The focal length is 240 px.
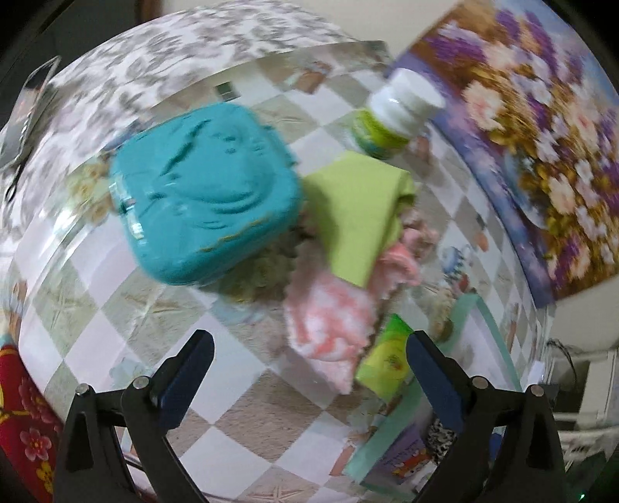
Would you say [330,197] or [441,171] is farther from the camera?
[441,171]

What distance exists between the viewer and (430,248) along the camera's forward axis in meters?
0.200

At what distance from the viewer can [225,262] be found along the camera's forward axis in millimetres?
94

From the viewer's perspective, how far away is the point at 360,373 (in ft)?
0.535

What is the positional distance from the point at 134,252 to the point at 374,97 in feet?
0.701

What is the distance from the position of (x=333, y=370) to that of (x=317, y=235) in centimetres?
9.7

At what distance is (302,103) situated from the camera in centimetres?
21.8

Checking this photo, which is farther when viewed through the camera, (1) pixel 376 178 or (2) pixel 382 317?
(2) pixel 382 317

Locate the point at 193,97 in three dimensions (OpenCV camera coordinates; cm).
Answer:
(-11.2, -16.4, 16.8)

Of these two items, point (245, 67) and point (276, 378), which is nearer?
point (276, 378)

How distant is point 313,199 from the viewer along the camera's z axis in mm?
160

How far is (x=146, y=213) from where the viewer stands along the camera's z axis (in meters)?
0.076

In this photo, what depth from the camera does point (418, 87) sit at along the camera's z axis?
13.6 centimetres

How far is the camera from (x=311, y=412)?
16.6cm

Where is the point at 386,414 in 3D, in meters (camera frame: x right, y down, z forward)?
(0.075, 0.142, 0.187)

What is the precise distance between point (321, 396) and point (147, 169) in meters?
0.191

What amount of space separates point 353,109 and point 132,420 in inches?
12.88

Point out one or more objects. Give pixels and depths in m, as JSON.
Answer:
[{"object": "folded green cloth", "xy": [356, 217], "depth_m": 0.142}, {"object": "big teal case", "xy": [205, 205], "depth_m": 0.084}, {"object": "checkered table", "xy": [252, 418], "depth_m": 0.151}, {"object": "green tissue pack", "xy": [387, 364], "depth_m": 0.170}, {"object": "pink fluffy cloth", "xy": [329, 313], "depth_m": 0.154}]
